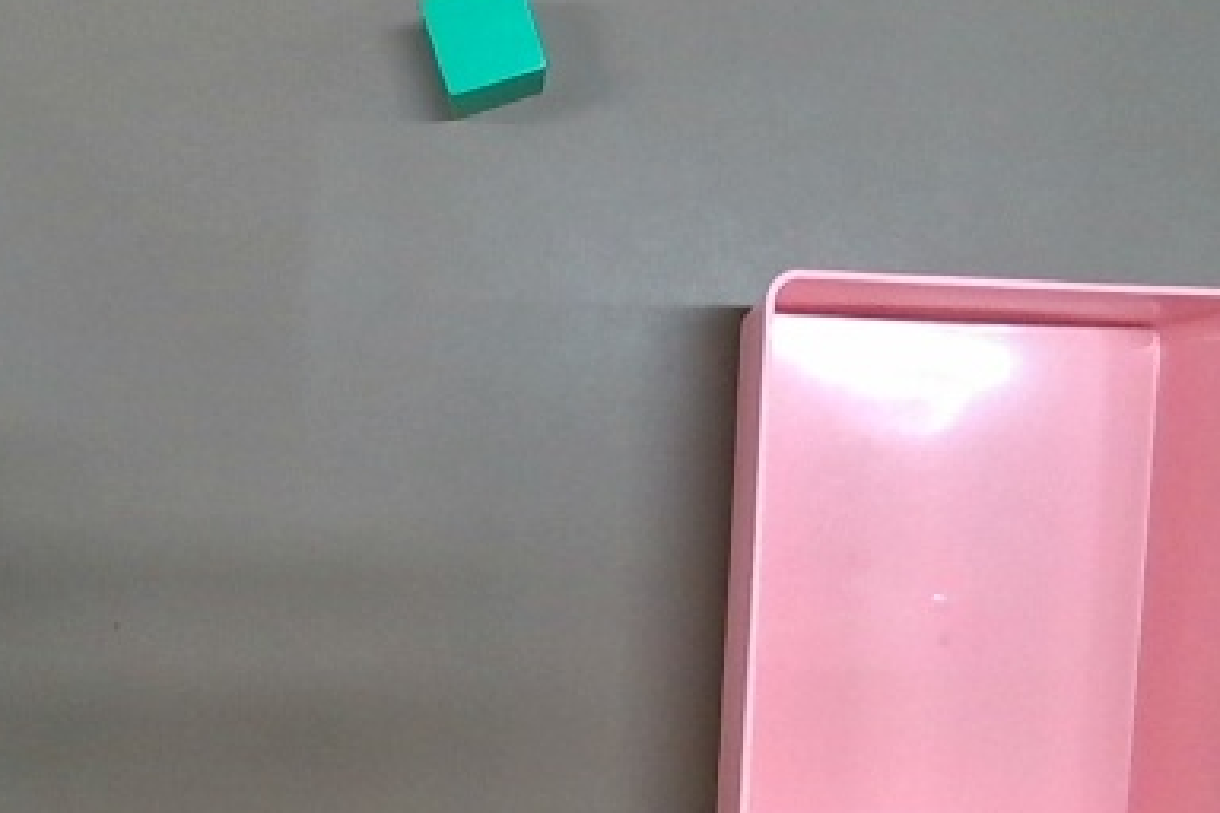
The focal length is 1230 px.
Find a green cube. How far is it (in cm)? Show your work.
Pixel: (484, 23)
Edges: (438, 57), (535, 27)
Apparent span = sqrt((535 - 438)^2 + (57 - 27)^2) = 102 px
Real span ≈ 4.8 cm
Distance from the camera = focal length * real span / apparent span = 1230 * 4.8 / 102 = 57.9 cm
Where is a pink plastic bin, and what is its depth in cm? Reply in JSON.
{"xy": [1011, 490], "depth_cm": 64.6}
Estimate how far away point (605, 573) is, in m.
0.647
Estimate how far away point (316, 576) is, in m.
0.646
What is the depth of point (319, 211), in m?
0.633
